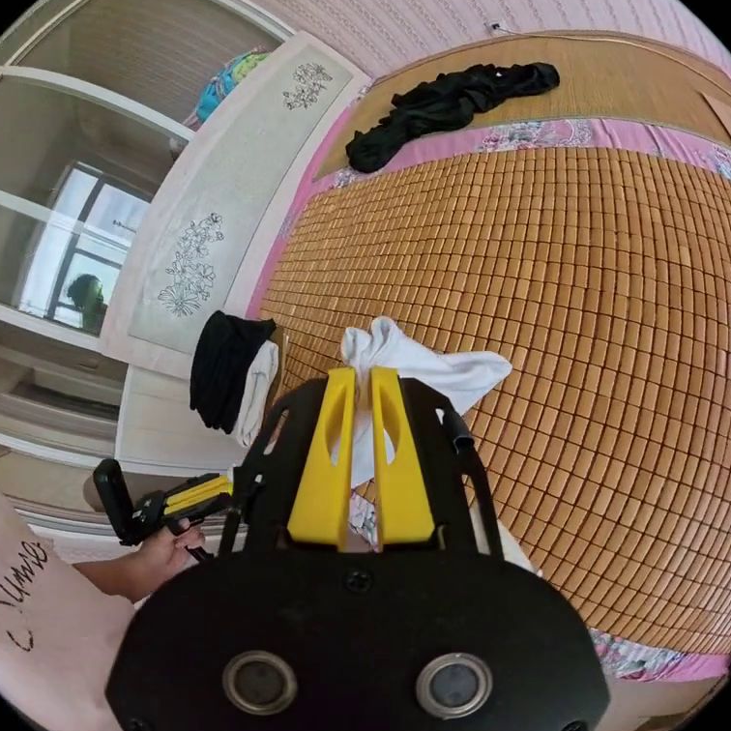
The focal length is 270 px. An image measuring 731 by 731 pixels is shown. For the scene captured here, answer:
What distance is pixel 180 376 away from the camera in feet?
2.867

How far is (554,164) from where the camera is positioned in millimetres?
359

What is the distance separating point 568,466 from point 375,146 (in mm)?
941

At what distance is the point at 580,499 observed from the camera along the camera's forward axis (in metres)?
0.244

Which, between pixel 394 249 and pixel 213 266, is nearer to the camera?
pixel 394 249

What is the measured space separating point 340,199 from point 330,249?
0.220 meters

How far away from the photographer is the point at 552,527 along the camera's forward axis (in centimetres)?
25.4

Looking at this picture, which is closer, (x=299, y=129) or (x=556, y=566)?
(x=556, y=566)

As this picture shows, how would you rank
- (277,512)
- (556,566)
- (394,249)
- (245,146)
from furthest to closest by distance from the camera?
(245,146) → (394,249) → (556,566) → (277,512)

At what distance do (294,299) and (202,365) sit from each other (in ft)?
1.058

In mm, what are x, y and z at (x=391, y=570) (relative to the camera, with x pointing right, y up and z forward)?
(5, -41, 45)

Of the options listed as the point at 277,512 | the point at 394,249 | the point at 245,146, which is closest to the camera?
the point at 277,512

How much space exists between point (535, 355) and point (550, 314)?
0.213 feet

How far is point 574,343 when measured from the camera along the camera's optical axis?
0.301 metres

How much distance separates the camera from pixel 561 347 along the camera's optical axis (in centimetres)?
31.3

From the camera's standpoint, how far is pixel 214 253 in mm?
855

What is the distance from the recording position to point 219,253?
2.850 ft

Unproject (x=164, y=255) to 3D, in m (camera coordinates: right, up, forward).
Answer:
(-0.696, 0.385, 0.745)

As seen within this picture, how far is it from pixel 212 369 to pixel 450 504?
67.7cm

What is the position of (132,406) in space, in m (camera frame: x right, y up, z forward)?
(-0.917, -0.160, 0.826)

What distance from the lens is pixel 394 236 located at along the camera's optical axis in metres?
0.579

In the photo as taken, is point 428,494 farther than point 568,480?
No

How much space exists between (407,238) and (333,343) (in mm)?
286
